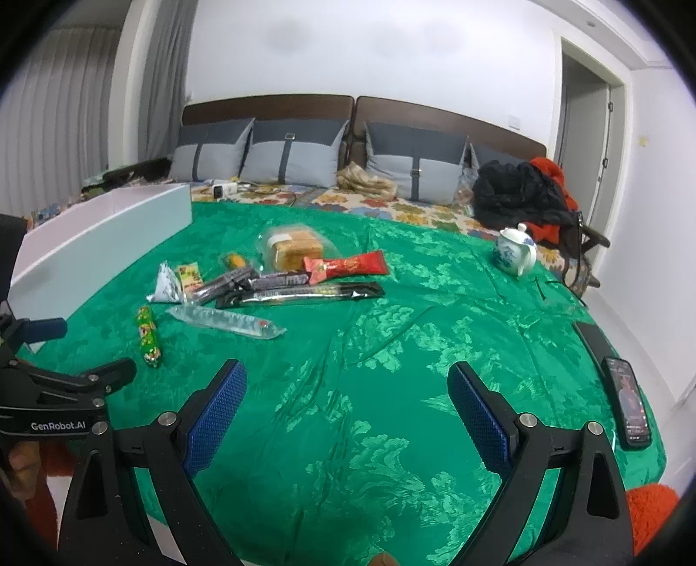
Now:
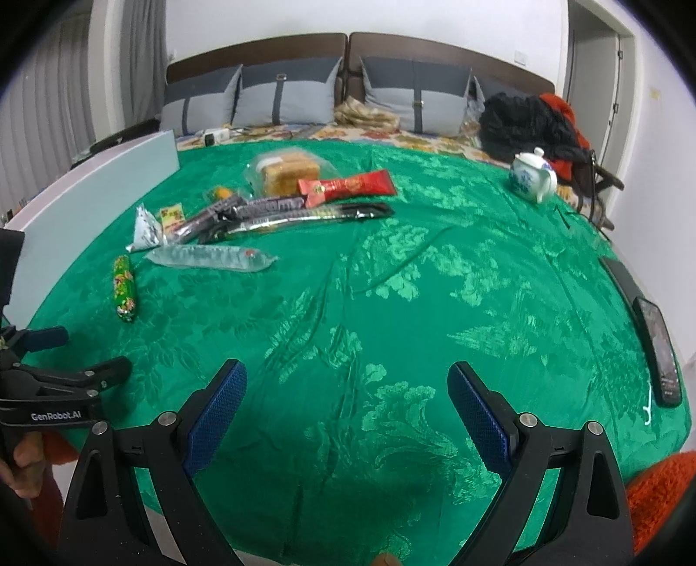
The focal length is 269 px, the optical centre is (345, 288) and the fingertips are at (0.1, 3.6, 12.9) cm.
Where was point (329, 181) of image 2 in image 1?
[330, 261]
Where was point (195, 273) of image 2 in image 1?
[214, 333]
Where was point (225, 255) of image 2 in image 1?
[242, 322]
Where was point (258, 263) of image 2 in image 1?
[270, 333]
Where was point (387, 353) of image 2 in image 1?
[372, 413]
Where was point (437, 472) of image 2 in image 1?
[407, 502]
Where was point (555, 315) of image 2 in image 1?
[520, 381]
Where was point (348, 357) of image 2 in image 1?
[341, 414]
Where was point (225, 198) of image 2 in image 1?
[240, 267]
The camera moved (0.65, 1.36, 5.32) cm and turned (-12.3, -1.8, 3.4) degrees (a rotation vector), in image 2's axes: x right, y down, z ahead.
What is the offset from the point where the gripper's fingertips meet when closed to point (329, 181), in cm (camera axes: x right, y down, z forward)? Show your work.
Same point in image 1: (330, 261)
Lens distortion: too large to triangulate
Depth: about 32.3 cm
Right of the camera: about -2.0 cm
Down from the camera: about -13.6 cm
Offset = (right, down, depth) - fingertips = (-2.0, -13.6, 32.3) - (0.1, 3.6, 12.9) = (-2.1, -17.2, 19.4) cm
Would closing now pinch that exact spot? no
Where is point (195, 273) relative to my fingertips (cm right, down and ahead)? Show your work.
Same point in image 1: (214, 333)
Lens distortion: too large to triangulate
Depth: about 22.6 cm
Right of the camera: about -14.1 cm
Down from the camera: about -1.5 cm
Offset = (right, down, depth) - fingertips = (-14.1, -1.5, 22.6) - (0.1, 3.6, 12.9) = (-14.2, -5.1, 9.7) cm
Would closing now pinch that exact spot? no
